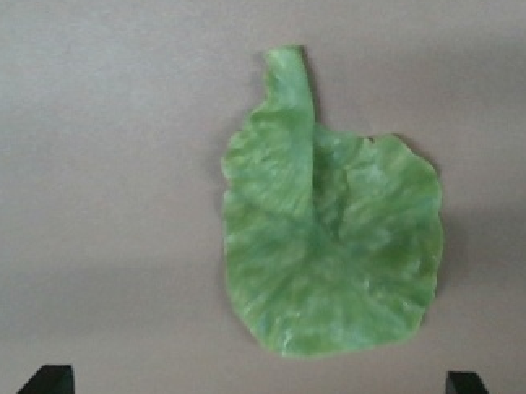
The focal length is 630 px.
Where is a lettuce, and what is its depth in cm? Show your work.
Pixel: (331, 237)
Edge pixels: (223, 204), (442, 195)
Span in the image = sqrt((442 - 223)**2 + (204 - 195)**2) = 219 px
True span ~ 10.2 cm
Depth = focal length * true span / span in the image = 630 * 10.2 / 219 = 29.3 cm
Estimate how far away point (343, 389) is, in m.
0.315
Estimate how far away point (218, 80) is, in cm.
29.5
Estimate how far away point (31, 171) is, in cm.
30.5
